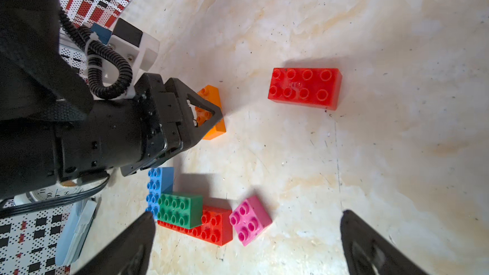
If a waterline drawn on the image rose steadily from its bottom edge, which of the orange lego brick at column 208, row 92 or the green lego brick at column 180, row 206 would it reach first? The green lego brick
Which side of the orange lego brick at column 208, row 92 is its far side from the gripper, right or left, as the camera sees it? Left
Which side of the photo, bottom or top, should a crop start from so that the pink square brick at column 249, row 217 disappears before the orange lego brick at column 208, row 92? Bottom
